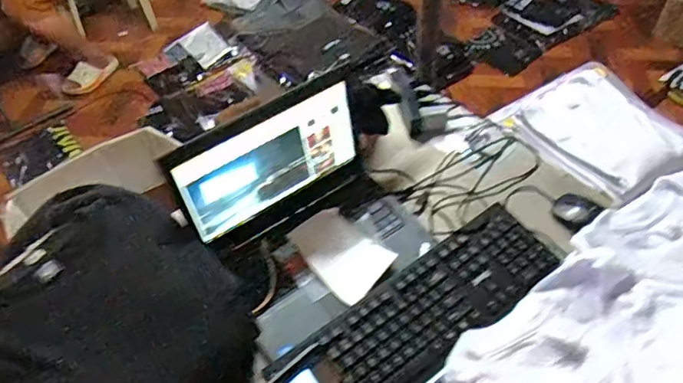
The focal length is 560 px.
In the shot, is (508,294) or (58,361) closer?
(58,361)

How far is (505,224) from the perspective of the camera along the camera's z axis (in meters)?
0.836

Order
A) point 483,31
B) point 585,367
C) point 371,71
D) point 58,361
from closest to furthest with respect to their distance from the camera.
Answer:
point 585,367 → point 58,361 → point 371,71 → point 483,31

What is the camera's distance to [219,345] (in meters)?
0.710

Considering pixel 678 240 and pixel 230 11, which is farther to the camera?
pixel 230 11

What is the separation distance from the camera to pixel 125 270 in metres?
0.688

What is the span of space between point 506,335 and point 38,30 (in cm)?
192.6

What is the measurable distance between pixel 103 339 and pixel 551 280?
1.679ft

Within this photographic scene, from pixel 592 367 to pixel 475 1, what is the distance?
6.325ft

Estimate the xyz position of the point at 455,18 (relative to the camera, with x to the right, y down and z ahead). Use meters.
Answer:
(0.456, -0.696, 2.258)

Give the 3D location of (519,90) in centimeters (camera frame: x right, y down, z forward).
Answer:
(62.5, -35.6, 197.6)

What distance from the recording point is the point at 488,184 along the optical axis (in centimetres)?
91.4

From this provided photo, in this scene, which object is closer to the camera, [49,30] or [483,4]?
[49,30]

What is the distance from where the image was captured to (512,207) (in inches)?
34.13

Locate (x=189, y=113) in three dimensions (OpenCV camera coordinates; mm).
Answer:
(-548, -280, 2030)

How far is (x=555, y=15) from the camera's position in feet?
6.689

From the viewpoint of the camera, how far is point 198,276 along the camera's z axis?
2.347ft

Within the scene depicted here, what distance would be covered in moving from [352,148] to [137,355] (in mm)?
430

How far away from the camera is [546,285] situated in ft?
1.989

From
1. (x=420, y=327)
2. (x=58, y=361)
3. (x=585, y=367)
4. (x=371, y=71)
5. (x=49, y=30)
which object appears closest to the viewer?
(x=585, y=367)

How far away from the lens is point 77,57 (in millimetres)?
2125

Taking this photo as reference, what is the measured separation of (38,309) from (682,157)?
41.23 inches

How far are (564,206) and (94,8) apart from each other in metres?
2.123
